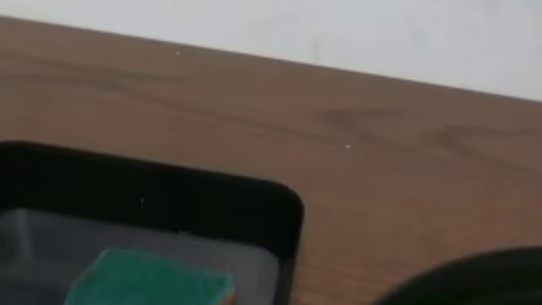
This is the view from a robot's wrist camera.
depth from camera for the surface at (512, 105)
approx. 58.8 centimetres

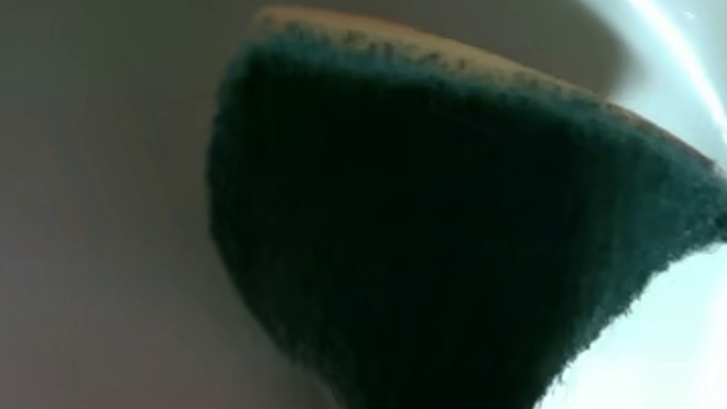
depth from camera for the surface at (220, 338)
approx. 9.9 centimetres

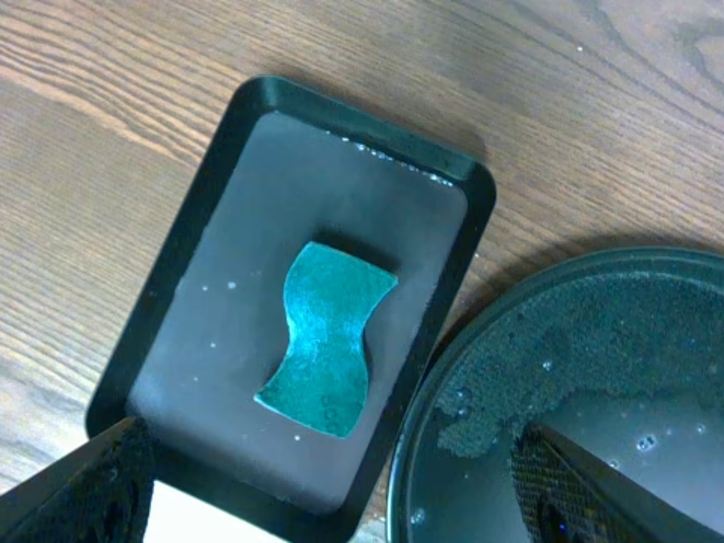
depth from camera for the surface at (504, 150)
approx. 37.0 centimetres

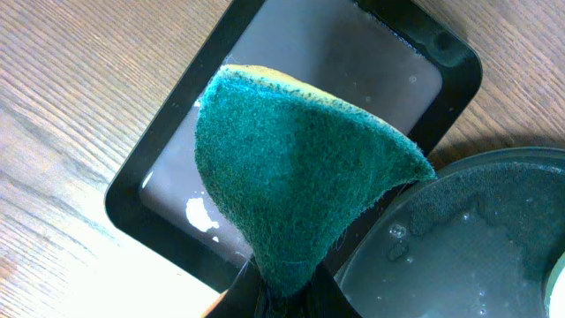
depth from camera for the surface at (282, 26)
approx. 24.6 centimetres

